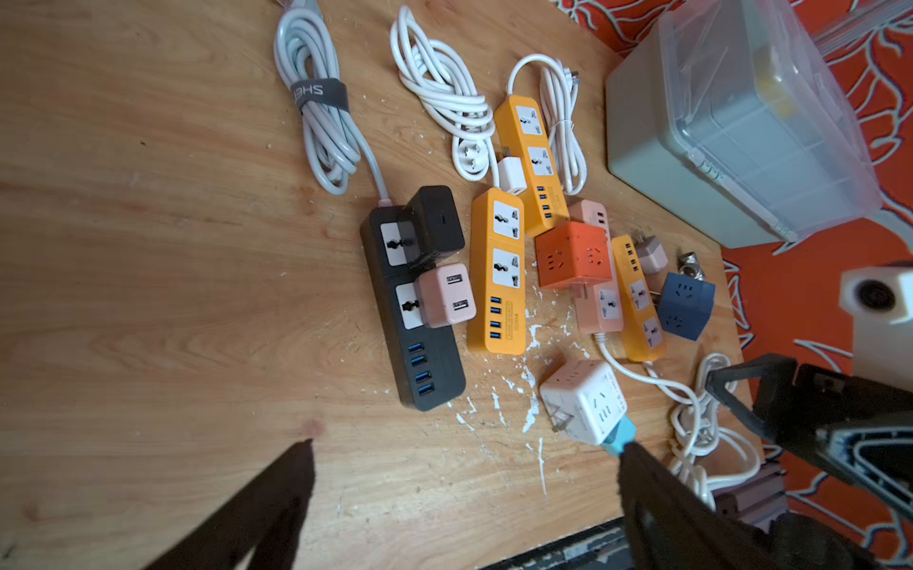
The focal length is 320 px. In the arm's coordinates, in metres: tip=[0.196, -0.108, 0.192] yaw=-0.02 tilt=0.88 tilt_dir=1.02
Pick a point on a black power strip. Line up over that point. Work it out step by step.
Black power strip: pixel (419, 365)
Where the gripper would land: (338, 402)
Offset right in the picture ≈ 0.054 m
Offset up in the picture ≈ 0.025 m
Picture right, in the arm's axes = (cos(yaw), sin(yaw)) = (cos(-0.02), sin(-0.02)) = (1.000, -0.020)
Picture up, in the arm's axes = (-sin(yaw), cos(yaw)) = (0.020, 1.000)
Move = offset right · picture right + offset up · picture up = 0.054 · (1.000, -0.020) + 0.025 · (0.020, 1.000) = (0.054, 0.024) m
Target = tip + move = (0.196, -0.108) + (0.054, 0.024) = (0.250, -0.084) m
Distance to move = √(0.054² + 0.024²) = 0.059 m
Lined up before the move (within 0.02 m)? 0.059 ≥ 0.02, so no
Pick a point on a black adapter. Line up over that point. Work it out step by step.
Black adapter: pixel (434, 227)
Where the gripper would land: (338, 402)
Offset right in the picture ≈ 0.042 m
Offset up in the picture ≈ 0.115 m
Picture right, in the arm's axes = (cos(yaw), sin(yaw)) = (cos(-0.02), sin(-0.02)) = (1.000, -0.020)
Picture up, in the arm's axes = (-sin(yaw), cos(yaw)) = (0.020, 1.000)
Move = offset right · picture right + offset up · picture up = 0.042 · (1.000, -0.020) + 0.115 · (0.020, 1.000) = (0.044, 0.114) m
Target = tip + move = (0.196, -0.108) + (0.044, 0.114) = (0.240, 0.006) m
Distance to move = √(0.044² + 0.114²) = 0.122 m
Lined up before the move (within 0.02 m)? 0.122 ≥ 0.02, so no
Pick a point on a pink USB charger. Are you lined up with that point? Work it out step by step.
Pink USB charger: pixel (448, 295)
Where the gripper would land: (338, 402)
Offset right in the picture ≈ 0.055 m
Offset up in the picture ≈ 0.070 m
Picture right, in the arm's axes = (cos(yaw), sin(yaw)) = (cos(-0.02), sin(-0.02)) = (1.000, -0.020)
Picture up, in the arm's axes = (-sin(yaw), cos(yaw)) = (0.020, 1.000)
Move = offset right · picture right + offset up · picture up = 0.055 · (1.000, -0.020) + 0.070 · (0.020, 1.000) = (0.056, 0.069) m
Target = tip + move = (0.196, -0.108) + (0.056, 0.069) = (0.252, -0.039) m
Distance to move = √(0.056² + 0.069²) = 0.089 m
Lined up (within 0.02 m)? 0.089 ≥ 0.02, so no
